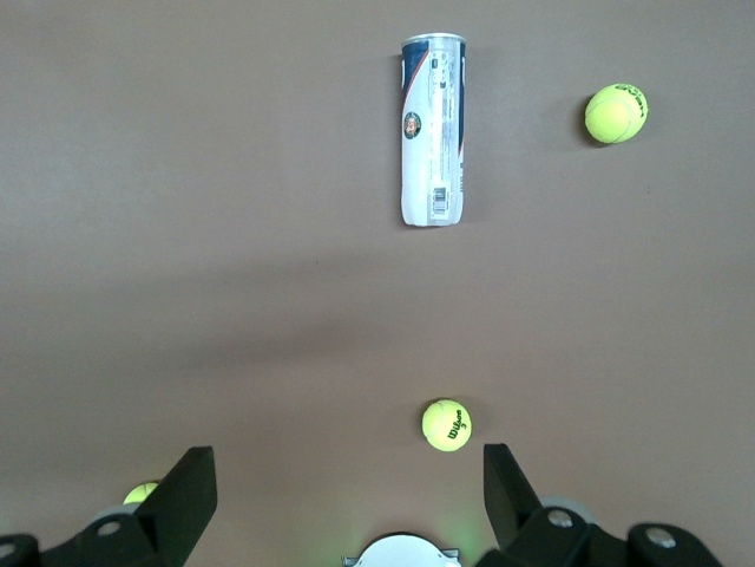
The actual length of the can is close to 20.9 cm.
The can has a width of 6.9 cm.
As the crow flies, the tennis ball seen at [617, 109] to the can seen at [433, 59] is 21.7 cm.
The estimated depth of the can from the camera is 50.1 cm.
